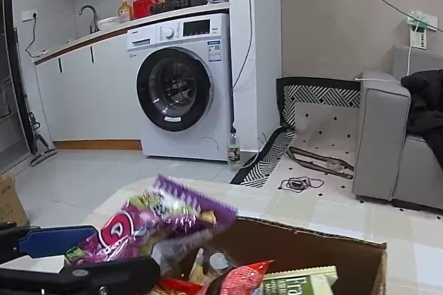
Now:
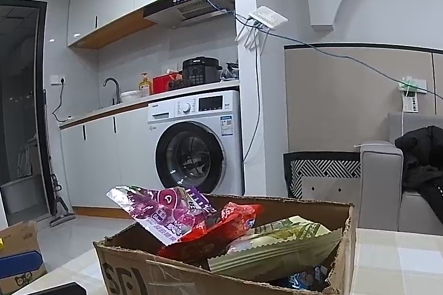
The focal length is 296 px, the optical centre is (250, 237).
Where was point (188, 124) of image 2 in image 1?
[171, 50]
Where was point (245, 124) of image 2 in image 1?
[234, 49]
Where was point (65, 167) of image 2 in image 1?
[43, 103]
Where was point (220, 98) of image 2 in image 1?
[207, 22]
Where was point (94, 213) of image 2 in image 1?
[76, 146]
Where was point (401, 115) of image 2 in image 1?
[407, 50]
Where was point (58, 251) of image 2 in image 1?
[42, 194]
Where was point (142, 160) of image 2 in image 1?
[122, 89]
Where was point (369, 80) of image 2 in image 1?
[374, 9]
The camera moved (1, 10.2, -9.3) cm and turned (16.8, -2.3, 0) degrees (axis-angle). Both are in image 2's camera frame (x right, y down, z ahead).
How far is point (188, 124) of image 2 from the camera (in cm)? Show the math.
In image 1: (171, 50)
Lens distortion: too large to triangulate
Estimated depth ≈ 169.0 cm
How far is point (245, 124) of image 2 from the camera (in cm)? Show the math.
In image 1: (234, 49)
Lens distortion: too large to triangulate
Estimated depth ≈ 167.2 cm
